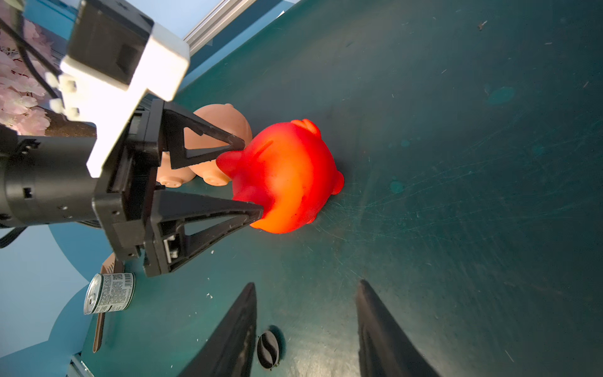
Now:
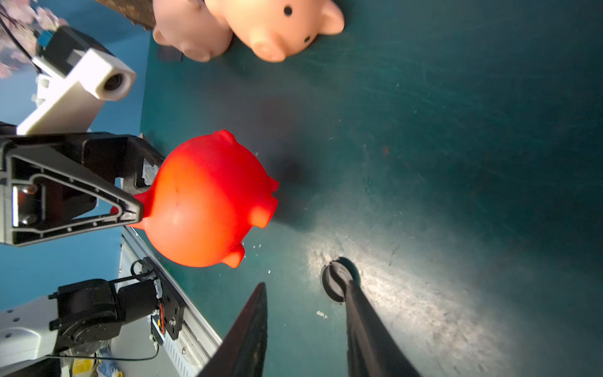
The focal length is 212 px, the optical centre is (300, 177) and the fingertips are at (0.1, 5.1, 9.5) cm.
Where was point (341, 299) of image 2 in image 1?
[272, 365]
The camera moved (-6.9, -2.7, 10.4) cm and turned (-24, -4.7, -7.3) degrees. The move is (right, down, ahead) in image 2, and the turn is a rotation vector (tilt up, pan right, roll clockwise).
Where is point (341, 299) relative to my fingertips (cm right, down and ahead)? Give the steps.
Match in image 1: (272, 365)
Lens distortion: small
With the camera's turn undone = (272, 365) rotated by (24, 4.7, 7.3) degrees = (280, 241)
Disparity in x = 280 - 341 = -61 px
Pixels from centre = 280 - 300 = -20 px
Depth = (focal length · move right - pixels from centre · move ahead) / disparity = (212 · (-6.9) - (-20) · 10.4) / (-61) = (-1462.8 - (-208)) / (-61) = -1254.8 / (-61) = 20.6 cm
Right of the camera ≈ 3.9 cm
Down from the camera ≈ 11.2 cm
From the fingertips = (right, down, depth) - fingertips = (3.9, 11.2, 20.6) - (0.1, 5.1, 9.5) = (3.8, 6.1, 11.1) cm
Between the fingers? no
